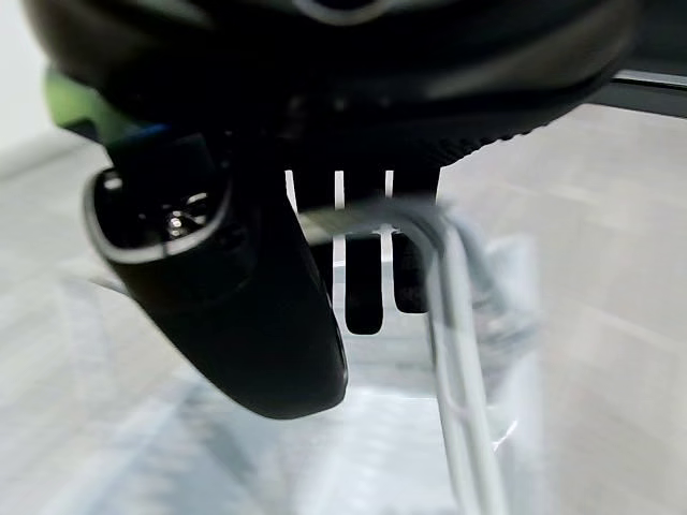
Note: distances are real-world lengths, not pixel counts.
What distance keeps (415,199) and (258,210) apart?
0.056 meters

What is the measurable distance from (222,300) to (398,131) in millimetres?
46

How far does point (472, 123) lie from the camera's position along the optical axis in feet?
0.212

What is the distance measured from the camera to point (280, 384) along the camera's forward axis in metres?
0.080

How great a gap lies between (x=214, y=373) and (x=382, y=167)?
0.210 ft

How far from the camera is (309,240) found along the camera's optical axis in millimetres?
97

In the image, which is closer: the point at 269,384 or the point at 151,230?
the point at 151,230

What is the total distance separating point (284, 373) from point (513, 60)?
0.254 feet

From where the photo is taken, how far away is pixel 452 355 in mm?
161

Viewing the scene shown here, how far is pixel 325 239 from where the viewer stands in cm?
9.9

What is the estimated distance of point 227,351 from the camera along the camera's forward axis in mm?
69

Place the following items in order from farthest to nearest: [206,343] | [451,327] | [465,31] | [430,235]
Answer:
[451,327]
[430,235]
[206,343]
[465,31]

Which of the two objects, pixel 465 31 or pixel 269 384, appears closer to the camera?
pixel 465 31

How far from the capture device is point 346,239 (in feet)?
0.352

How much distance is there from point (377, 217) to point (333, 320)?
0.036 meters

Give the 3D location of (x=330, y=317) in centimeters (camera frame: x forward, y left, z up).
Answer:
(8.3, 0.3, -1.2)

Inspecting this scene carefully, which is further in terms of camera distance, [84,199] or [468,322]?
[468,322]

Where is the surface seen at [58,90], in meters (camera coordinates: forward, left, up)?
(0.049, 0.043, 0.027)

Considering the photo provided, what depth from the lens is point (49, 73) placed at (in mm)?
50

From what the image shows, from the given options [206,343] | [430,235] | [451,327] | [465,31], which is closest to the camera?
[465,31]

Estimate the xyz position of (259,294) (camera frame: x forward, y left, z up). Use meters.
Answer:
(0.063, 0.016, -0.005)

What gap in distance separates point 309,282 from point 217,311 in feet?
0.066

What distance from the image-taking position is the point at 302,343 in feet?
0.254
